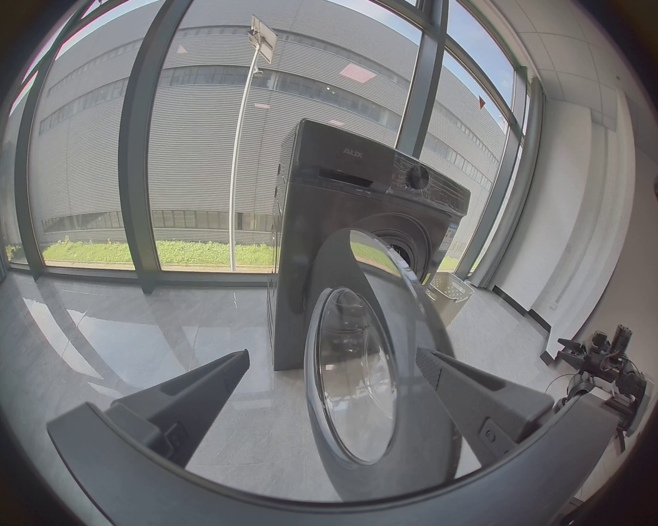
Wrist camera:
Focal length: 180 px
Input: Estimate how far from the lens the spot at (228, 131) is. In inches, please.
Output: 26.3 inches
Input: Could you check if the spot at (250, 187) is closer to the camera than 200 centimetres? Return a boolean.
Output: true
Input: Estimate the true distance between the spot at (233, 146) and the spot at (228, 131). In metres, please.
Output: 0.080 metres
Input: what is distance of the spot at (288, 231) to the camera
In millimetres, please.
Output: 363 millimetres
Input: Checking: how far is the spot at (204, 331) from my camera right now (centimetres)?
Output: 71.6 centimetres
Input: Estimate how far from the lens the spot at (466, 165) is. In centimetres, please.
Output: 115.6 centimetres
